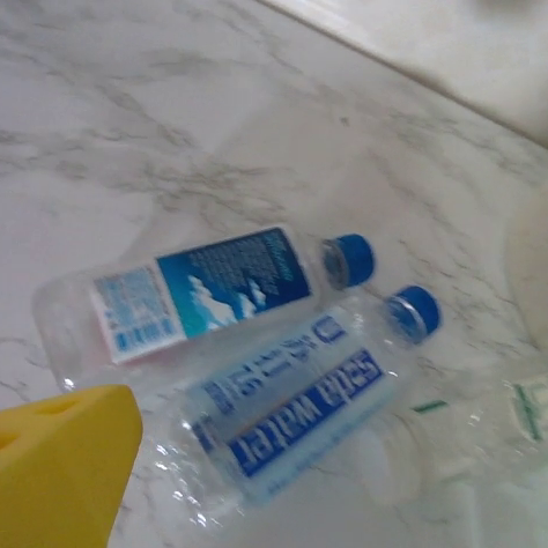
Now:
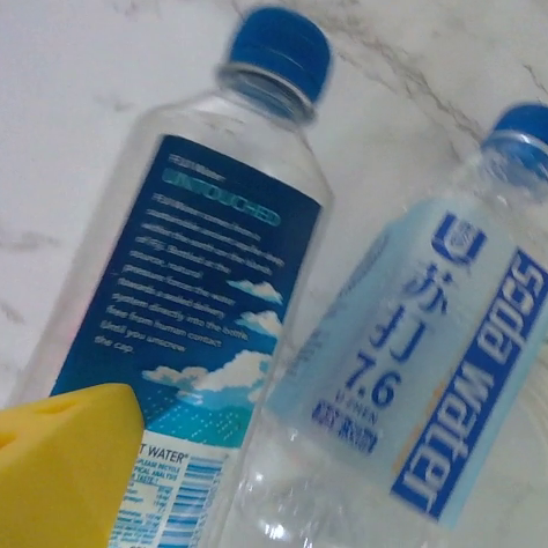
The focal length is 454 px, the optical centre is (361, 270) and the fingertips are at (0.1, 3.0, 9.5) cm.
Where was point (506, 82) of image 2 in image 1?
[389, 253]
